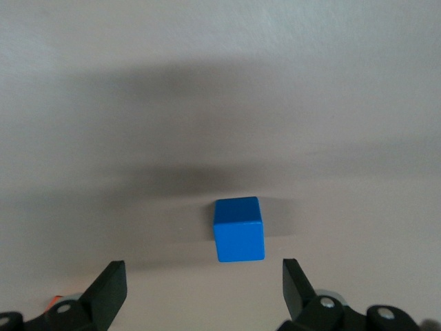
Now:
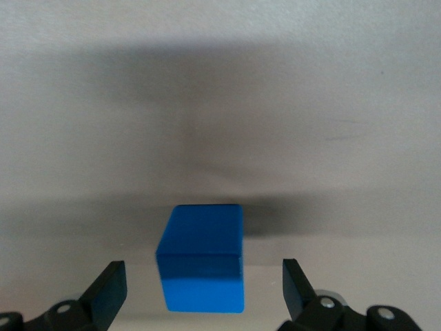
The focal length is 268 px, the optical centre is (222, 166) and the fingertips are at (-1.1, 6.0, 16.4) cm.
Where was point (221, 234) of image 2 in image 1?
[248, 213]
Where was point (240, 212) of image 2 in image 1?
[258, 200]
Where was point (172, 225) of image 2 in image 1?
[217, 210]
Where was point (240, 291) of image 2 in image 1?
[262, 245]
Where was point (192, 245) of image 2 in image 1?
[232, 219]
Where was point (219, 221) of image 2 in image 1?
[246, 206]
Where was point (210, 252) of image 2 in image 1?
[243, 221]
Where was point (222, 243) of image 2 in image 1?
[249, 216]
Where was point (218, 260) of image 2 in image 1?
[248, 225]
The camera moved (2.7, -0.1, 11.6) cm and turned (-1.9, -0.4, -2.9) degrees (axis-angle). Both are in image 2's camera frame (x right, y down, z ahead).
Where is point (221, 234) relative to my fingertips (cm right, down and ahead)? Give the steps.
In image 1: (248, 213)
Lens distortion: small
With the camera's turn undone = (248, 213) rotated by (1.9, 0.4, 2.9) degrees = (248, 205)
Disparity in y = 205 - 234 = -29 px
Pixels from centre = 205 - 166 = 39 px
Depth = (focal length * move down - pixels from centre * move ahead) / disparity = (268 * (-0.1) - 39 * 11.6) / (-29) = (-26.8 - 452.4) / (-29) = -479.2 / (-29) = 16.5 cm
Right of the camera = (x - centre x) * depth / focal length = (221 - 222) * 16.5 / 268 = -0.1 cm
Down from the camera = (y - centre y) * depth / focal length = (234 - 166) * 16.5 / 268 = 4.2 cm
Offset = (right, down, depth) - fingertips = (-0.1, 4.2, 16.5) - (-1.1, 6.0, 16.4) = (1.0, -1.8, 0.1) cm
Would the fingertips close on that exact spot? maybe
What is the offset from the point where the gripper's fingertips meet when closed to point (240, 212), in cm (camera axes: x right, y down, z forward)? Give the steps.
In image 1: (258, 200)
Lens distortion: small
With the camera's turn undone = (258, 200) rotated by (1.9, 0.4, 2.9) degrees = (258, 193)
Disparity in y = 193 - 212 = -19 px
Pixels from centre = 193 - 166 = 27 px
Depth = (focal length * move down - pixels from centre * move ahead) / disparity = (268 * (-0.1) - 27 * 11.6) / (-19) = (-26.8 - 313.2) / (-19) = -340 / (-19) = 17.9 cm
Right of the camera = (x - centre x) * depth / focal length = (240 - 222) * 17.9 / 268 = 1.2 cm
Down from the camera = (y - centre y) * depth / focal length = (212 - 166) * 17.9 / 268 = 3.1 cm
Offset = (right, down, depth) - fingertips = (1.2, 3.1, 17.9) - (-1.1, 6.0, 16.4) = (2.3, -2.9, 1.5) cm
Would the fingertips close on that exact spot? no
